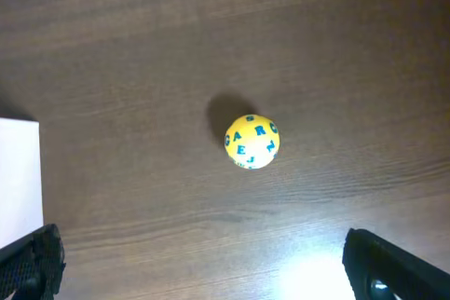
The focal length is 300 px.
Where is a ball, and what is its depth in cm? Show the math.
Pixel: (252, 132)
Endpoints: (225, 142), (279, 142)
Size in pixels = 279 − 225 = 54 px
Actual size ≈ 6.3 cm
Depth = focal length × actual size / size in pixels = 300 × 6.3 / 54 = 35.0 cm
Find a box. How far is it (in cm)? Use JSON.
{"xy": [10, 135], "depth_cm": 32.5}
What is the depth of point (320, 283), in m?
0.403
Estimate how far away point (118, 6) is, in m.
0.408
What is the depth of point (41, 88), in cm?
40.0
